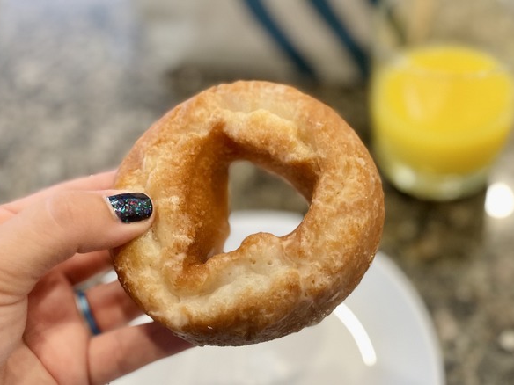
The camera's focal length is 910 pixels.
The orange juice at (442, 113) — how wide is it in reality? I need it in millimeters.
74 mm
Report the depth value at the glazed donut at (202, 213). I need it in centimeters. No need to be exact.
30 cm
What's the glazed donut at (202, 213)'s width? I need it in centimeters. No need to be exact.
8 cm
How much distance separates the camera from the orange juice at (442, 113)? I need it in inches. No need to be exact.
17 in
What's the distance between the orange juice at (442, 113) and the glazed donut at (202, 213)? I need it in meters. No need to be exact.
0.17 m
